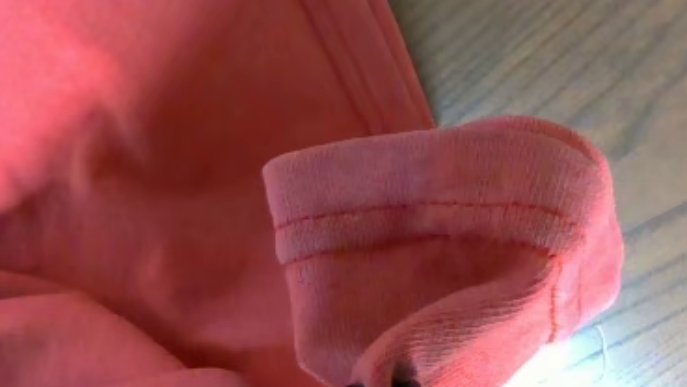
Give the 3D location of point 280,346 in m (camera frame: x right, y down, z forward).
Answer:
(-0.024, 0.059, 0.233)

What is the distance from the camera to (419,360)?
0.10 meters

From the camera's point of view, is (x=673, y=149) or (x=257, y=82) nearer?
(x=257, y=82)

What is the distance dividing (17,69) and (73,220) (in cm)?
5.3

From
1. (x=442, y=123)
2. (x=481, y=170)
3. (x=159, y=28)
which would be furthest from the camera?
(x=442, y=123)

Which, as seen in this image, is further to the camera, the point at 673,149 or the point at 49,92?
the point at 673,149

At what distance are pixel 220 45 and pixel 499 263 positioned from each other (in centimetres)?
12.7

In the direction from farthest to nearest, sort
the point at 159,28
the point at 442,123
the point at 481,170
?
the point at 442,123 > the point at 159,28 > the point at 481,170

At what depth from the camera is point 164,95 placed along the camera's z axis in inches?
8.14

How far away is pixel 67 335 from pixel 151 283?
3.2 cm

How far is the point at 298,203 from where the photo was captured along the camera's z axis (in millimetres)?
132

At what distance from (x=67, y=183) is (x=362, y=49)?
0.364 ft

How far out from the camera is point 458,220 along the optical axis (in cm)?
12.1

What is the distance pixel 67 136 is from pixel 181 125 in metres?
0.04

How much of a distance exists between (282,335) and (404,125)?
93mm

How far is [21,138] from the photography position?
0.21m

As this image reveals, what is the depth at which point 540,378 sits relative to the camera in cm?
27.0

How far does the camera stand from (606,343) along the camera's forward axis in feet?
0.87

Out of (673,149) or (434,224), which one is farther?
(673,149)

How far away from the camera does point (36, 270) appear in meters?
0.22

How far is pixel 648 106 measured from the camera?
22.4 centimetres

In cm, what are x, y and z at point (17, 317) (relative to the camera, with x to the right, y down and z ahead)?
(-11.3, 4.3, 21.4)

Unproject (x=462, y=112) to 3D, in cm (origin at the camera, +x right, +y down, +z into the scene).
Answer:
(4.4, -2.9, 21.9)
